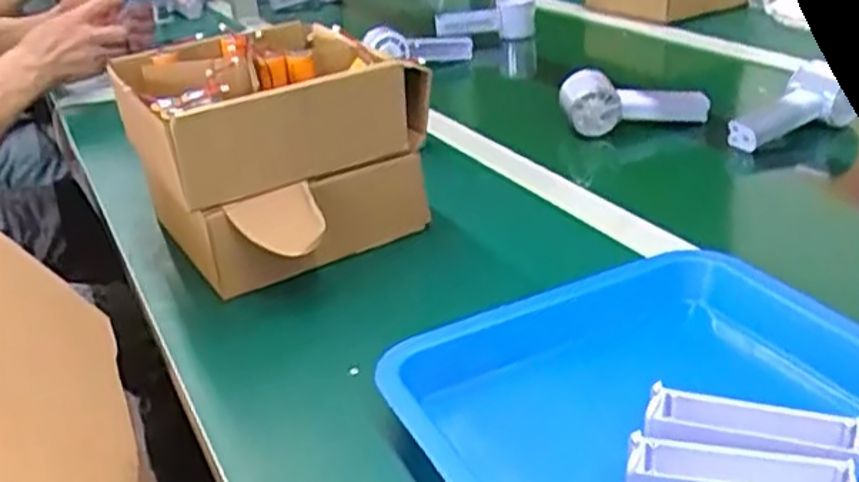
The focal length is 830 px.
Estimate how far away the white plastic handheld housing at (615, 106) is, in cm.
90.5
